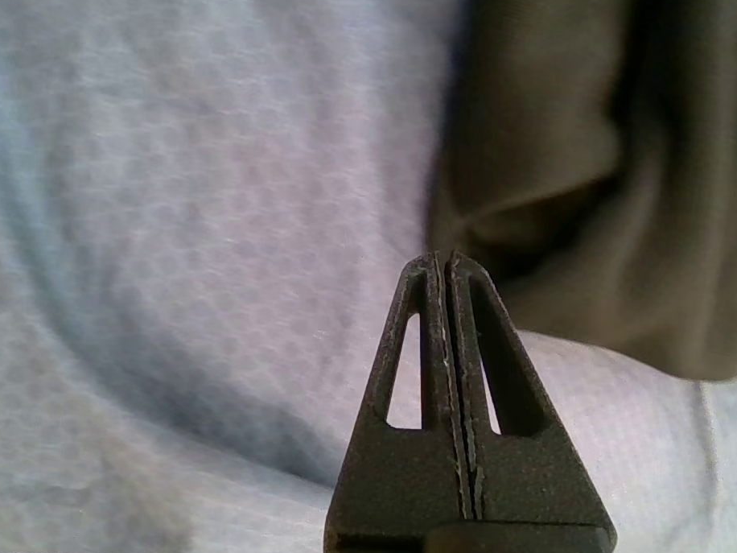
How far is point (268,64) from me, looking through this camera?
~16.0 cm
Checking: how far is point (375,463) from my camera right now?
~7.4 cm
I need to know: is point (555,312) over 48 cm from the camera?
no
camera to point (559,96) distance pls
~17.0 cm
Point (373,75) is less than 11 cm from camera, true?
no
